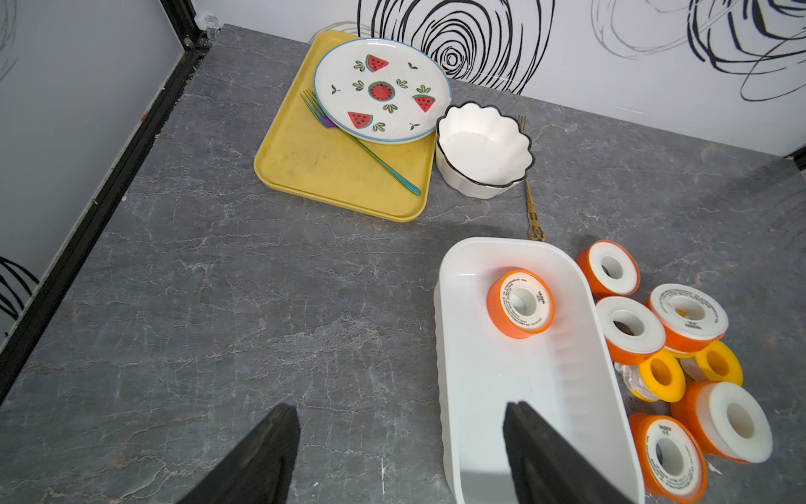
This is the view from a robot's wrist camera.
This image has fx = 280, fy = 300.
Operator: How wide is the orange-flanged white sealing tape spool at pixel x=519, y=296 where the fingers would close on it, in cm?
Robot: 7.8cm
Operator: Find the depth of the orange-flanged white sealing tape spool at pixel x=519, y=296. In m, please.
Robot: 0.335m
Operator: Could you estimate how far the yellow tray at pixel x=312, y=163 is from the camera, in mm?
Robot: 376mm
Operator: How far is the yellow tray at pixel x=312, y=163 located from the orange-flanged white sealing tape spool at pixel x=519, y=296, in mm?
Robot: 307mm
